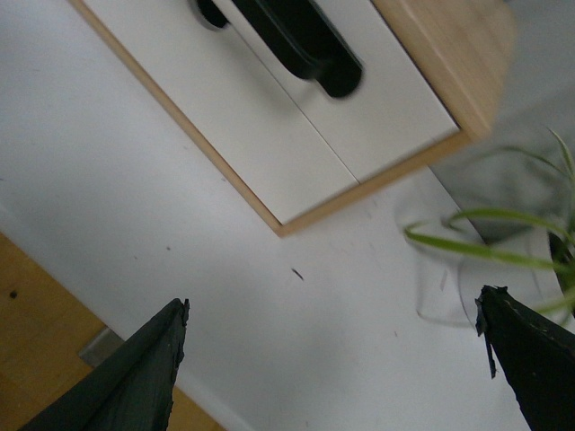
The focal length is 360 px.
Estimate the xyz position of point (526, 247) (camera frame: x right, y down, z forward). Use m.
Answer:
(0.310, 0.036, 0.462)

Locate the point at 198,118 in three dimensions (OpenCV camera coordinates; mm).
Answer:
(-79, -90, 314)

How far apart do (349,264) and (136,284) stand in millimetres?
235

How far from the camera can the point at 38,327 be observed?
34.28 inches

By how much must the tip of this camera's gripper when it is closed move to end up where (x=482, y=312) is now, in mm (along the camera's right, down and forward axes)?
(47, 3, -1)

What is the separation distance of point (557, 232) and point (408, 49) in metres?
0.42

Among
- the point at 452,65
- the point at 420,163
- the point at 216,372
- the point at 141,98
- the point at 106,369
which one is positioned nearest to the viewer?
the point at 106,369

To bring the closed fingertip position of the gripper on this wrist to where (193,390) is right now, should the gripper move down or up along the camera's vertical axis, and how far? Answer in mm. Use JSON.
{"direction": "down", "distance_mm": 104}

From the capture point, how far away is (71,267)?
24.1 centimetres

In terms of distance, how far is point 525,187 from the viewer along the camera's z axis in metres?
0.53

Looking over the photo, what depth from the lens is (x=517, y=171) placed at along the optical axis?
52.4 centimetres

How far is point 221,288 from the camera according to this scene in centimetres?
30.3

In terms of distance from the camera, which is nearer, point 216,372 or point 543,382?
point 543,382

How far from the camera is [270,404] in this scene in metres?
0.29

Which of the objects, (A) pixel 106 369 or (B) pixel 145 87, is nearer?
(A) pixel 106 369

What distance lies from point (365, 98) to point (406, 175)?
0.195 feet

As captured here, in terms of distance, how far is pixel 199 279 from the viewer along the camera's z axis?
0.965 feet

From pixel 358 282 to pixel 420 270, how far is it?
0.421ft

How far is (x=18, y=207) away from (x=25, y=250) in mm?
30

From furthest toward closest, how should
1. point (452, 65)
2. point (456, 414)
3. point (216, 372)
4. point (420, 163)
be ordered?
1. point (456, 414)
2. point (216, 372)
3. point (420, 163)
4. point (452, 65)

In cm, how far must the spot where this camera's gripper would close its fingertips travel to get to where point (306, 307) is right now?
25.9

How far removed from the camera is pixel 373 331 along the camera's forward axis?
396mm

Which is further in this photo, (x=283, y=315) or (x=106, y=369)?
(x=283, y=315)

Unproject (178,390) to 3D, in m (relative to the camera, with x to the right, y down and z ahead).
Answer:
(-0.081, 0.126, 0.262)

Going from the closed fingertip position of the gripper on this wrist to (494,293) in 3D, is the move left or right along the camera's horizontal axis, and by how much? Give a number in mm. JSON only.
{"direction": "right", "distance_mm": 47}

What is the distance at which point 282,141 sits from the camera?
0.28 meters

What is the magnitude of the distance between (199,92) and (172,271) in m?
0.15
